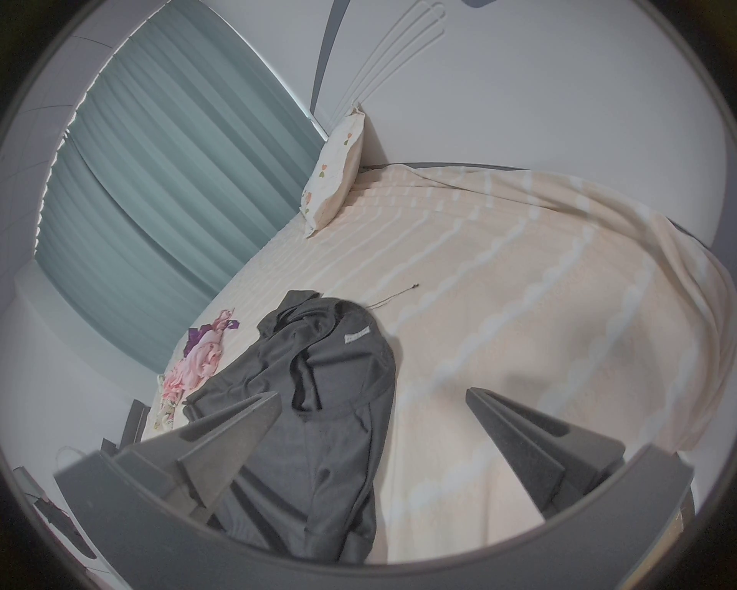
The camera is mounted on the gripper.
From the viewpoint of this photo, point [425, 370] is 17.2 centimetres away.
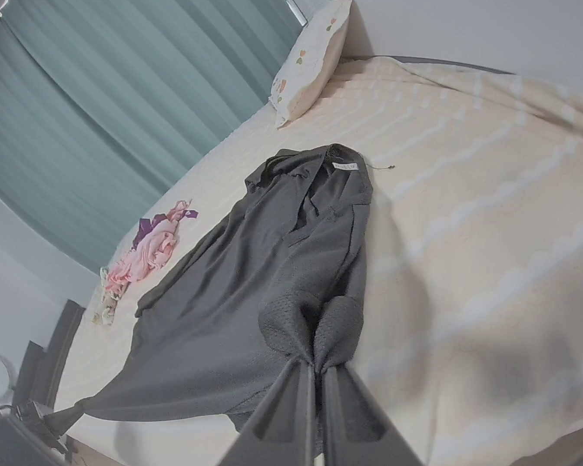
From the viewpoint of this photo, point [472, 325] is 11.9 centimetres away.
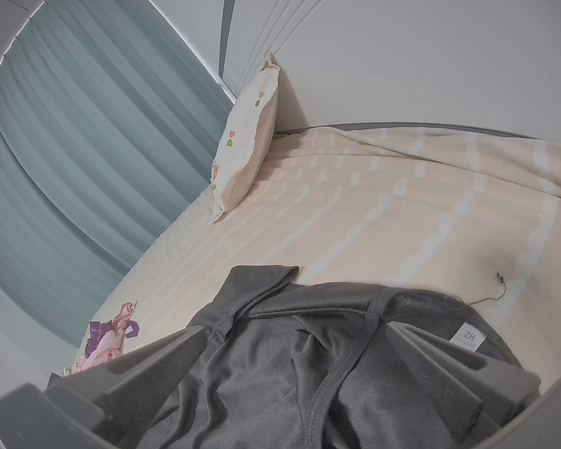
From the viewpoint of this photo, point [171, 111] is 114.2 centimetres away.
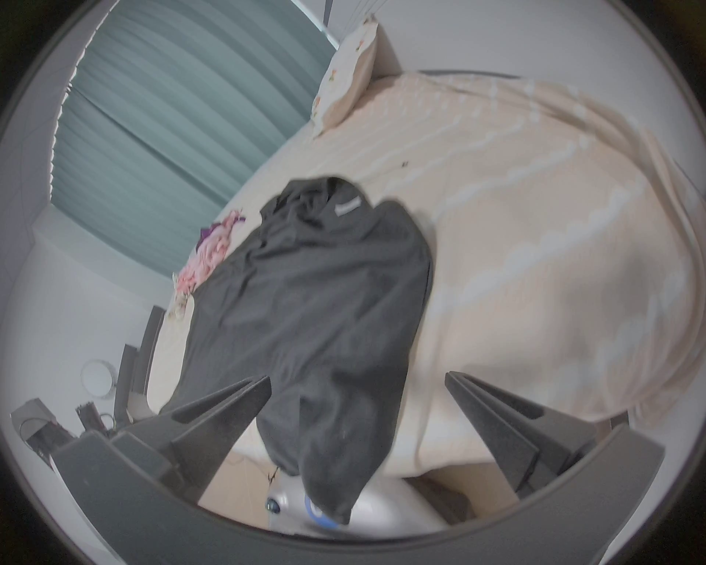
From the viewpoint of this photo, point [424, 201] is 17.0 centimetres away.
